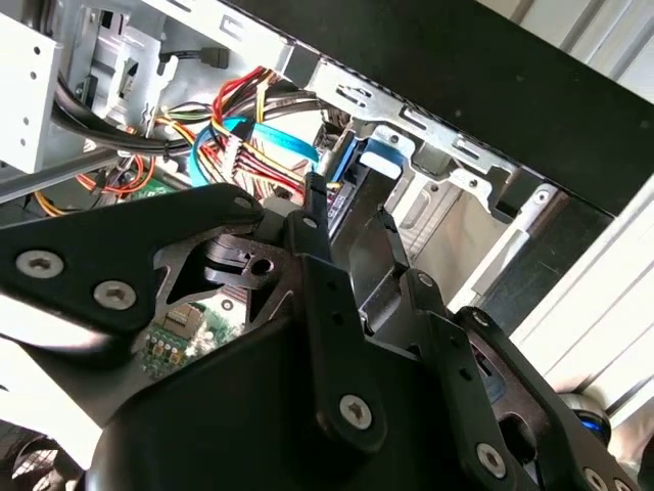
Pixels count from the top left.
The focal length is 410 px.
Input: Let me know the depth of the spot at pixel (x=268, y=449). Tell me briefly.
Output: The estimated depth of the spot at pixel (x=268, y=449) from the camera is 61 millimetres.
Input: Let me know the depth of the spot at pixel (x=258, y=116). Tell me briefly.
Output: The estimated depth of the spot at pixel (x=258, y=116) from the camera is 233 millimetres.
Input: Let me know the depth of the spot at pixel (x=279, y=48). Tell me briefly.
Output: The estimated depth of the spot at pixel (x=279, y=48) from the camera is 140 millimetres.
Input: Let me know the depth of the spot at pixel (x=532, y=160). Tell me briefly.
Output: The estimated depth of the spot at pixel (x=532, y=160) from the camera is 139 millimetres.
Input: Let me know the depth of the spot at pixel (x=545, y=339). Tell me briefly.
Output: The estimated depth of the spot at pixel (x=545, y=339) from the camera is 363 millimetres.
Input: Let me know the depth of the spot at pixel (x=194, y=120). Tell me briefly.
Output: The estimated depth of the spot at pixel (x=194, y=120) from the camera is 303 millimetres.
